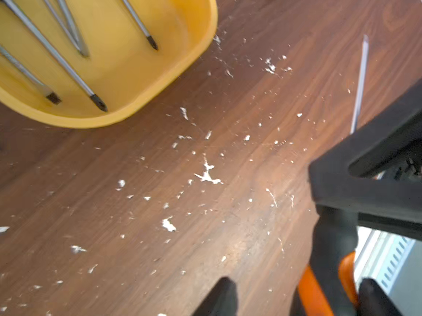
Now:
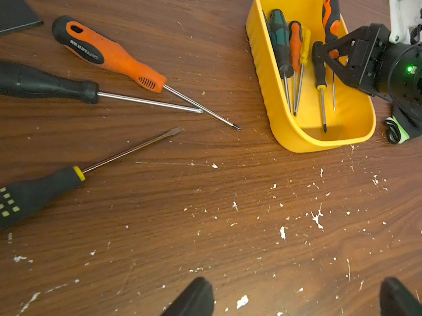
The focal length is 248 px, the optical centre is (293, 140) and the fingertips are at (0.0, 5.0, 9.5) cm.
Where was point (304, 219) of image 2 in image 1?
[189, 189]
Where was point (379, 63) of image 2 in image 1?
out of view
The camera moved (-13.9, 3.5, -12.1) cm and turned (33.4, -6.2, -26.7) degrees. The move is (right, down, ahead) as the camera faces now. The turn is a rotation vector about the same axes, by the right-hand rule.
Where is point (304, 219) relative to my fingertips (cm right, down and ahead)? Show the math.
Match in image 1: (189, 189)
Lens distortion: small
Corrected for the turn = (189, 189) rotated by (-33.4, 6.2, 26.7) degrees = (145, 300)
Parallax in x = 145 − 304 = -159 px
Pixels from centre = 145 − 293 = -148 px
Depth = (focal length × move right − pixels from centre × move ahead) ÷ parallax = (248 × (-13.9) − (-148) × (-12.1)) ÷ (-159) = (-3447.2 − 1790.8) ÷ (-159) = -5238 ÷ (-159) = 32.9 cm
Right of the camera ≈ 1.5 cm
Down from the camera ≈ 9.8 cm
From the fingertips = (right, down, depth) − fingertips = (1.5, 9.8, 32.9) − (0.0, 5.0, 9.5) = (1.5, 4.8, 23.4) cm
Would the fingertips close on that exact spot? no
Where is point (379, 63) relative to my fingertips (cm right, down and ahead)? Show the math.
Match in image 1: out of view, so can't triangulate
Depth ≈ 28.8 cm
Right of the camera ≈ 10.0 cm
Down from the camera ≈ -8.4 cm
From the fingertips = (right, down, depth) − fingertips = (10.0, -8.4, 28.8) − (0.0, 5.0, 9.5) = (10.0, -13.4, 19.3) cm
Would the fingertips close on that exact spot? no
